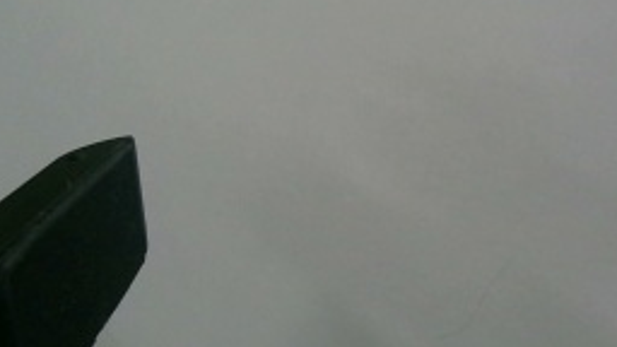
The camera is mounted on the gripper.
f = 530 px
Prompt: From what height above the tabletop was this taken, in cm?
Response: It's 19.7 cm up.

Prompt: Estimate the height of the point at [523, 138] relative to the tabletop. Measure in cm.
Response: It's 0.0 cm up.

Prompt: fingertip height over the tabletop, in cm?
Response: The tips are 10.1 cm up.

